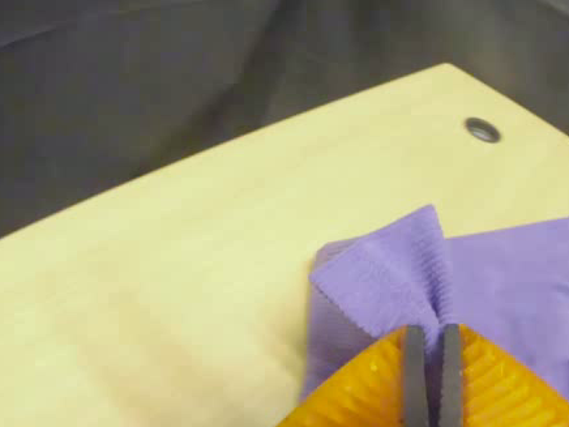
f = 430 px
In the real scene, the surface at (x=246, y=131) and the surface at (x=292, y=99) are separated by 6.6 inches, point to point.
The camera is separated from the surface at (x=292, y=99) by 45.1 inches.
In the depth comparison of the surface at (x=325, y=3) and the surface at (x=248, y=102), the closer one is the surface at (x=325, y=3).
The additional distance from the camera to the surface at (x=510, y=162), beyond the surface at (x=332, y=284), is 11.2 inches.
Comparing the surface at (x=450, y=56) and the surface at (x=246, y=131), the more distant object is the surface at (x=246, y=131).
A straight line from the surface at (x=325, y=3) to the surface at (x=248, y=102) would be 14.0 inches long.
